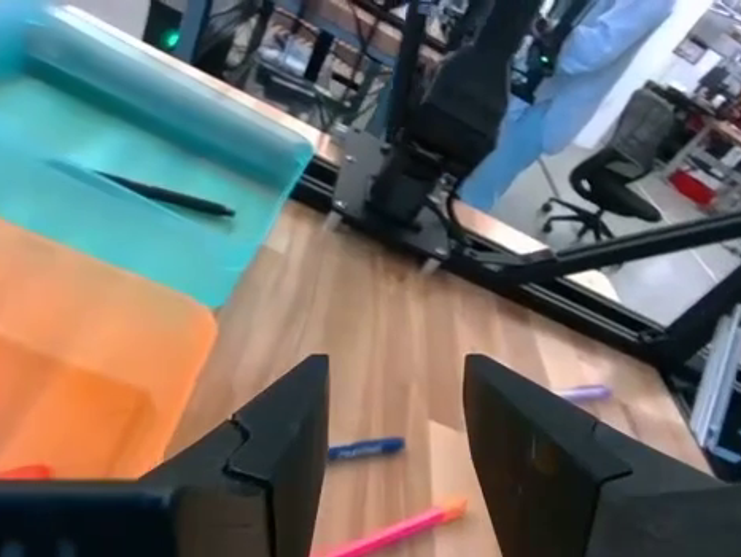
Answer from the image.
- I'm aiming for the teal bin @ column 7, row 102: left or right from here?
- left
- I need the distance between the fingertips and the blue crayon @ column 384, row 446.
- around 223 mm
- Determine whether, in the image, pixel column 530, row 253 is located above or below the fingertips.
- above
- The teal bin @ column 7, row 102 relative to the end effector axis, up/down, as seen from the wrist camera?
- up 58 mm
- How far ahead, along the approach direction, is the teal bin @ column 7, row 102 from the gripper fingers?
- around 320 mm
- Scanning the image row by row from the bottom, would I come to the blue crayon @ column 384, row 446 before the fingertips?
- yes
